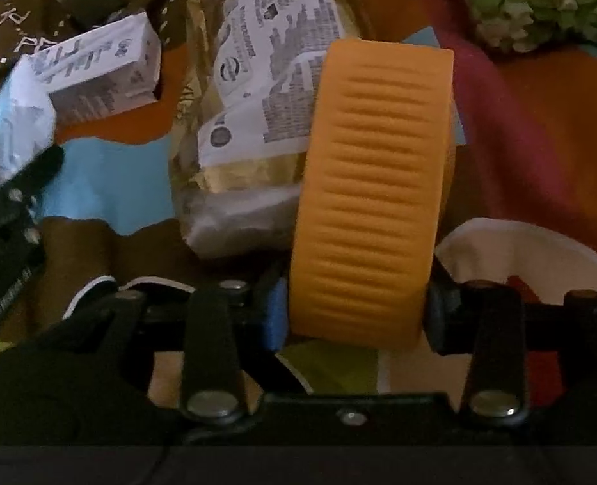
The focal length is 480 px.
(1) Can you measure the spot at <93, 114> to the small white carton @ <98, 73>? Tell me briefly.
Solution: Between the spot at <93, 114> and the small white carton @ <98, 73>, the distance is 38 mm.
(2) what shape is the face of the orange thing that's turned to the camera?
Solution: roughly a long rectangle
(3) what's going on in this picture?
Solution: a black gripper is holding an orange ridged object over a colorful patterned cloth, with a clear and gold package, a small white box and some other items around it.
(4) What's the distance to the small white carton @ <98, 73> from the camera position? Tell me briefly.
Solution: In this image, the depth of the small white carton @ <98, 73> is roughly 278 mm.
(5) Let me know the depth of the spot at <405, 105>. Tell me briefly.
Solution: From the lens, the spot at <405, 105> is about 122 mm away.
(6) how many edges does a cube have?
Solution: twelve
